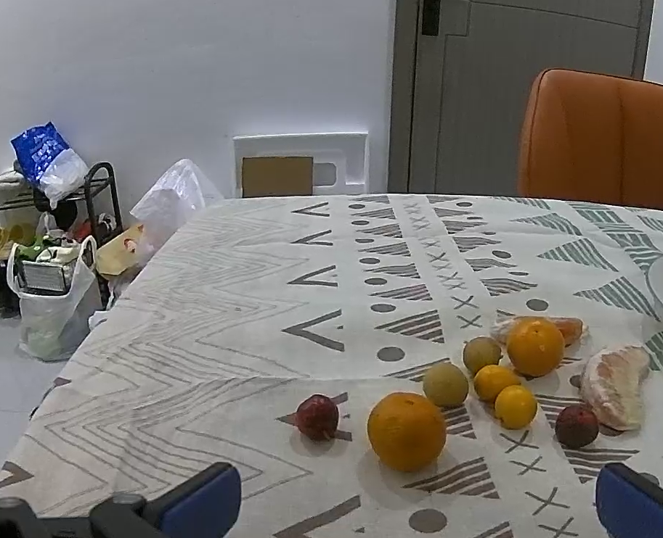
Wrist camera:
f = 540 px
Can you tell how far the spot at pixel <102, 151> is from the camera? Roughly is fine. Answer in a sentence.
From where the picture was taken, the spot at pixel <102, 151> is about 1.9 meters away.
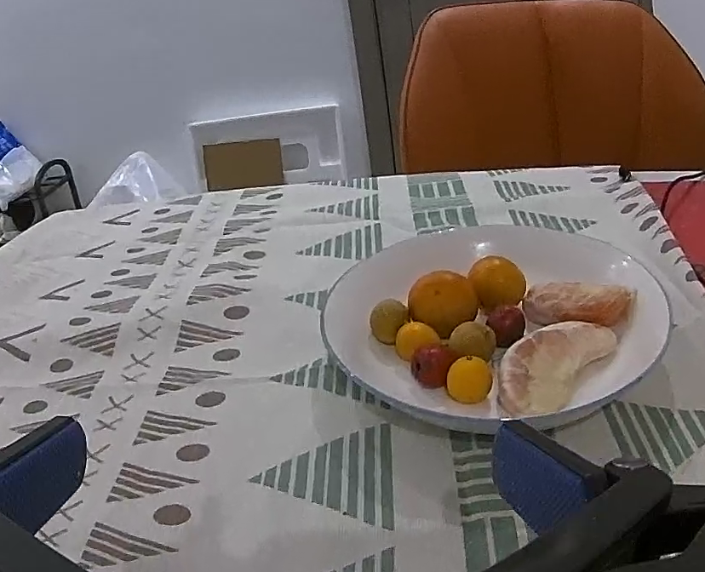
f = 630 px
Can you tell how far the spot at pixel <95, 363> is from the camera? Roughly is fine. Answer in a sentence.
From where the picture was taken, the spot at pixel <95, 363> is about 0.4 meters away.
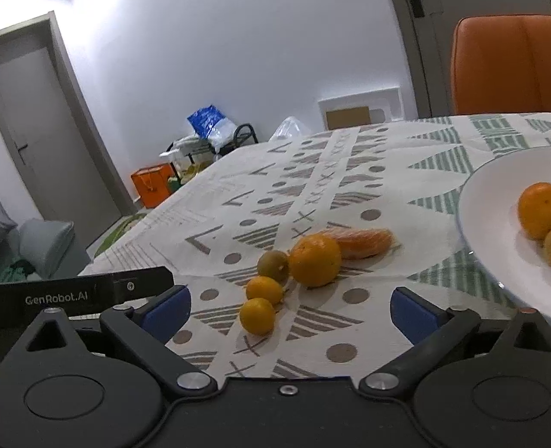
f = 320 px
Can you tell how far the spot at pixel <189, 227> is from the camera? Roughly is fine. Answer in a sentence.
From where the picture was taken, the spot at pixel <189, 227> is about 0.4 meters away.
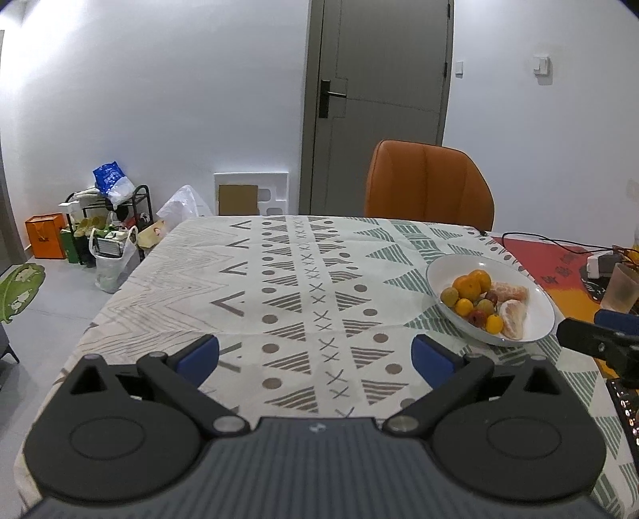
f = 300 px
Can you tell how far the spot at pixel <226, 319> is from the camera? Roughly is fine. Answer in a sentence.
From where the picture was taken, the spot at pixel <226, 319> is about 0.3 meters away.
